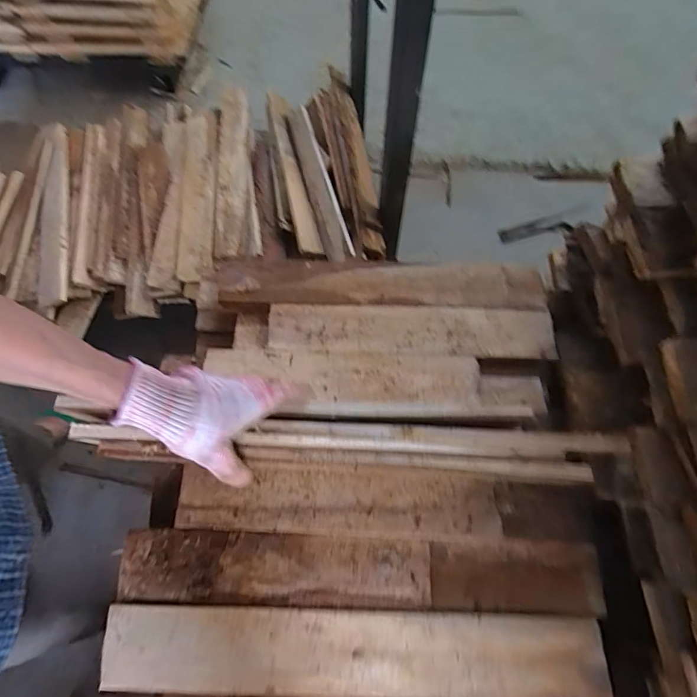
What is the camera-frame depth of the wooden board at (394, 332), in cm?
57.2
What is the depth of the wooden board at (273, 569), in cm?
45.9
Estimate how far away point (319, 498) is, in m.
0.478
